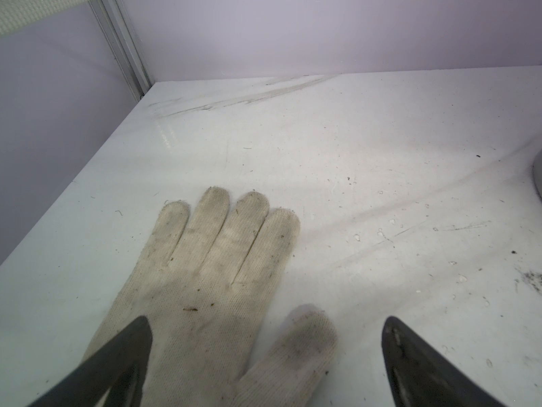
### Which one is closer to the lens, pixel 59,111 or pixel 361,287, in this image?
Pixel 361,287.

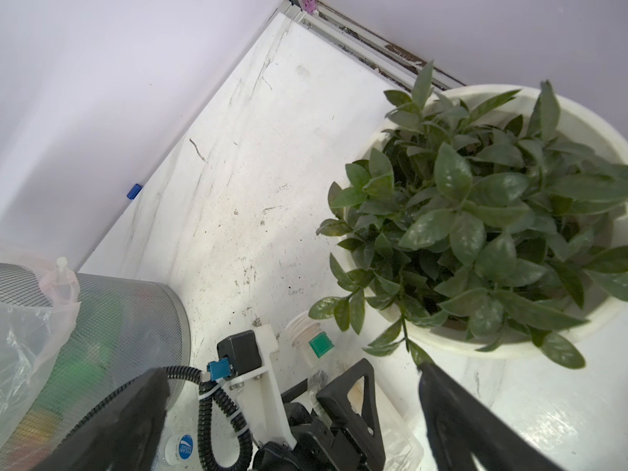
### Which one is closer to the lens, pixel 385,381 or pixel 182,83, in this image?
Pixel 385,381.

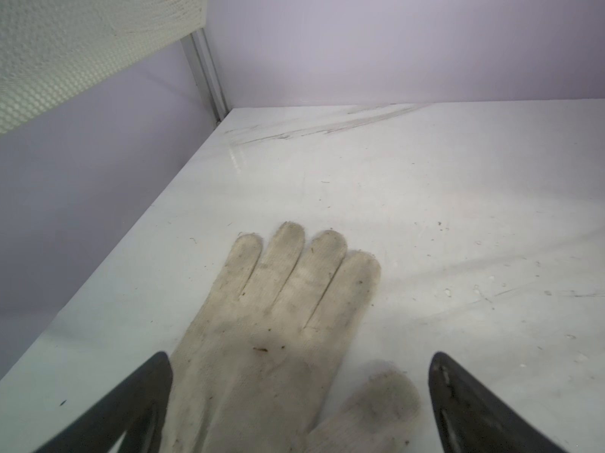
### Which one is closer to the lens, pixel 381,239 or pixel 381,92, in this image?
Pixel 381,239.

